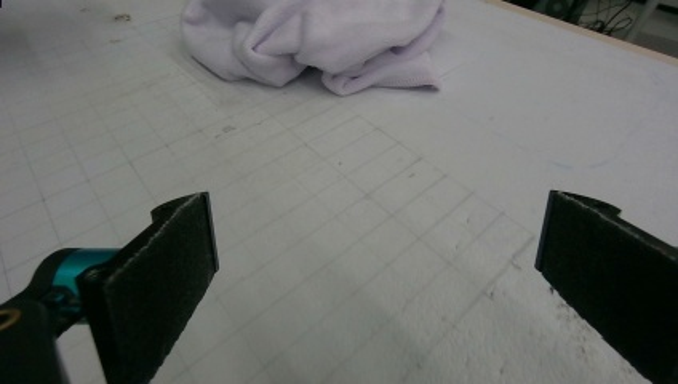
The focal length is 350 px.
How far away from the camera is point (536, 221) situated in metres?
0.188

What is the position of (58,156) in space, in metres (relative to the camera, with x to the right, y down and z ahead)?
(-0.178, -0.023, 0.219)

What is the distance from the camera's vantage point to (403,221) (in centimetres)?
18.7

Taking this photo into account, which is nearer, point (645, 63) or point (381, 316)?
point (381, 316)

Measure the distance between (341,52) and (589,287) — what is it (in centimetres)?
21.7

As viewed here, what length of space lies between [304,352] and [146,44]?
1.041 feet

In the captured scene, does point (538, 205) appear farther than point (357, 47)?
No

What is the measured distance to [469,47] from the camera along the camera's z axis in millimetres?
319

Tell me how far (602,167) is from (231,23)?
0.297 meters

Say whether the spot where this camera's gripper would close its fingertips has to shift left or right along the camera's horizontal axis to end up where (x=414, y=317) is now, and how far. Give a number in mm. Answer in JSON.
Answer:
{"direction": "right", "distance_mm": 25}

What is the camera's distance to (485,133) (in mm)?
237

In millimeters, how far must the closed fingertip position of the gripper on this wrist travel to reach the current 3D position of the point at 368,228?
73

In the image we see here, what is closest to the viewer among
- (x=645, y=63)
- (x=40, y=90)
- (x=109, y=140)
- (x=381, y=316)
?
(x=381, y=316)

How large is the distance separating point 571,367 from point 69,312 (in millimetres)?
169

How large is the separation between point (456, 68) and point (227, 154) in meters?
0.201

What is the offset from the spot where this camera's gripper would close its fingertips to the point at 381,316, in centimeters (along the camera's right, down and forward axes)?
(1.0, 4.8, 3.9)

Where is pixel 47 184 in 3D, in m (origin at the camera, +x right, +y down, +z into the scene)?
(-0.171, -0.004, 0.202)

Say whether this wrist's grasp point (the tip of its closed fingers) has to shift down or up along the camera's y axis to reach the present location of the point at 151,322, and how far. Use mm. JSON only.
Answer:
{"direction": "down", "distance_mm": 18}

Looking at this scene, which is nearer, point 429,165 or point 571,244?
point 571,244

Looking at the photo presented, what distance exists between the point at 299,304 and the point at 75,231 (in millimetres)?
127

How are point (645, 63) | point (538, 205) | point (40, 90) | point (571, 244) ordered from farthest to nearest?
point (645, 63) > point (40, 90) > point (538, 205) > point (571, 244)

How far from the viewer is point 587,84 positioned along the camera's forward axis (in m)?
0.284

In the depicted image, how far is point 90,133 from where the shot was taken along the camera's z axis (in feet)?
0.768

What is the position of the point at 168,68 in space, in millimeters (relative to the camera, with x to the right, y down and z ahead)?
(-143, -104, 292)

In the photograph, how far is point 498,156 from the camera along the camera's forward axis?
0.731ft

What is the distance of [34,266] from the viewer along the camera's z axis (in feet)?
0.546

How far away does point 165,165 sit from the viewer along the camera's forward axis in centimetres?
21.3
